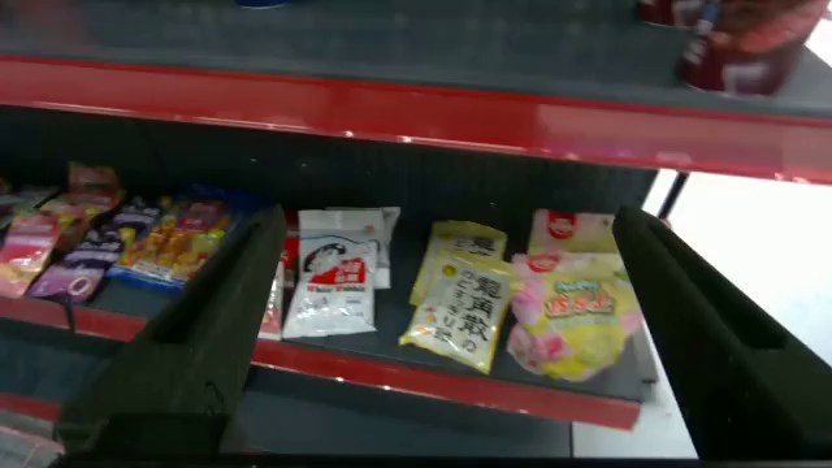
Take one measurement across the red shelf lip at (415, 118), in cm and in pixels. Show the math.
Actual size: about 4.0 cm
Opposite edges: (414, 143), (418, 86)
Size in pixels = sqrt((418 - 414)^2 + (143 - 86)^2) = 57 px
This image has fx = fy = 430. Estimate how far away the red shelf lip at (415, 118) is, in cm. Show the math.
Depth = focal length * actual size / size in pixels = 430 * 4.0 / 57 = 30.2 cm
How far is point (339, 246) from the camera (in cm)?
70.4
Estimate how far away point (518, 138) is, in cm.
30.2
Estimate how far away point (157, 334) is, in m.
0.08
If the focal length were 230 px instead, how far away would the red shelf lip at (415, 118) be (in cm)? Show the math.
Depth = focal length * actual size / size in pixels = 230 * 4.0 / 57 = 16.1 cm
